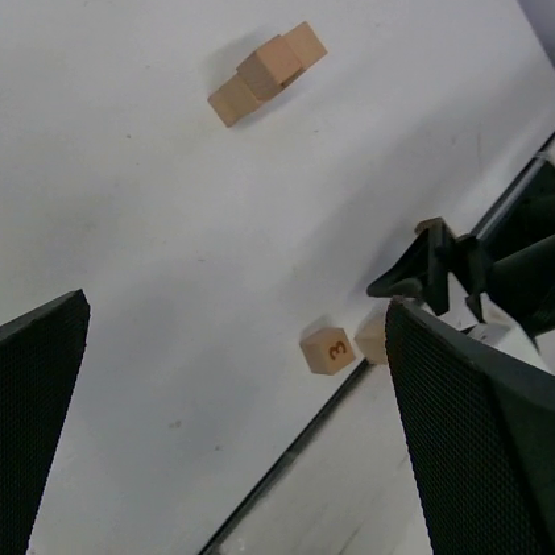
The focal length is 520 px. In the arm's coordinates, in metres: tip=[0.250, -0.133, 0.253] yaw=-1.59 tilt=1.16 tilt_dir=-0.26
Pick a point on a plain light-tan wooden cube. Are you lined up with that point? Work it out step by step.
Plain light-tan wooden cube: pixel (371, 336)
Going straight down, the gripper lands at: (83, 332)
Offset right in the picture: about 0.248 m
Offset up in the picture: about 0.003 m
Picture right, in the arm's axes = (cos(yaw), sin(yaw)) = (cos(-1.59), sin(-1.59)) = (-0.019, -1.000)
Picture up, in the arm's axes = (-sin(yaw), cos(yaw)) = (1.000, -0.019)
Move = offset right * picture right + offset up * picture up = 0.248 * (-0.019, -1.000) + 0.003 * (1.000, -0.019) = (-0.002, -0.248) m
Goal = tip + move = (0.250, -0.133) + (-0.002, -0.248) = (0.248, -0.381) m
Length of the move = sqrt((-0.002)^2 + (-0.248)^2) = 0.248 m
Lined up (within 0.02 m)? 0.248 >= 0.02, so no
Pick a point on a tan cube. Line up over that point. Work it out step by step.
Tan cube: pixel (327, 350)
Going straight down, the gripper lands at: (83, 332)
Offset right in the picture: about 0.192 m
Offset up in the picture: about -0.009 m
Picture right, in the arm's axes = (cos(yaw), sin(yaw)) = (cos(-1.59), sin(-1.59)) = (-0.019, -1.000)
Picture up, in the arm's axes = (-sin(yaw), cos(yaw)) = (1.000, -0.019)
Move = offset right * picture right + offset up * picture up = 0.192 * (-0.019, -1.000) + (-0.009) * (1.000, -0.019) = (-0.013, -0.192) m
Goal = tip + move = (0.250, -0.133) + (-0.013, -0.192) = (0.237, -0.325) m
Length of the move = sqrt((-0.013)^2 + (-0.192)^2) = 0.192 m
Lined up before moving (within 0.02 m)? 0.192 >= 0.02, so no
